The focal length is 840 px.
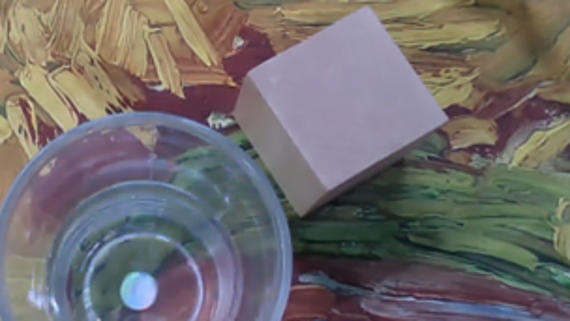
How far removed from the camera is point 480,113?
0.42 meters

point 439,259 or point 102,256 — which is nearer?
point 102,256

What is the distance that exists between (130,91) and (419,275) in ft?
0.52

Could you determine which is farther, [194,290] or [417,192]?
[417,192]

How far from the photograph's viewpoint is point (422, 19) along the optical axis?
1.389 feet

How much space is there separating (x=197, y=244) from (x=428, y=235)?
4.41 inches

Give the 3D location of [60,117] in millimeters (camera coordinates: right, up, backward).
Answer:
(-104, 20, -386)

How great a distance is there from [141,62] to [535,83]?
189 mm

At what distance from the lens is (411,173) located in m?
0.41

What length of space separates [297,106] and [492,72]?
0.410ft

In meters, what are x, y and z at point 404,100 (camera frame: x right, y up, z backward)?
(0.047, 0.024, -0.351)

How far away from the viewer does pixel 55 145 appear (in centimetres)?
25.2

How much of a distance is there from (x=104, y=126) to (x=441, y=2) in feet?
0.72

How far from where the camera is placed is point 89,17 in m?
0.40

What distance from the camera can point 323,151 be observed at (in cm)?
34.1

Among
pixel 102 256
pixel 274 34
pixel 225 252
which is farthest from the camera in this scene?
pixel 274 34

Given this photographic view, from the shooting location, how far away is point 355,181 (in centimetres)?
36.7

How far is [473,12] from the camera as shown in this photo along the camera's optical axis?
42.9 cm

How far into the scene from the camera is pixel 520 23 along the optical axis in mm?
433

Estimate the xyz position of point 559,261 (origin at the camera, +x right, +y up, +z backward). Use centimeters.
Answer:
(12.4, -4.7, -40.8)

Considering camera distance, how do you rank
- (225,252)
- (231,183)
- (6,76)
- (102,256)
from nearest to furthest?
(231,183) → (225,252) → (102,256) → (6,76)

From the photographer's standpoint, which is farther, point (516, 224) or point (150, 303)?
point (516, 224)

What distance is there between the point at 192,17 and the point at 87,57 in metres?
0.05
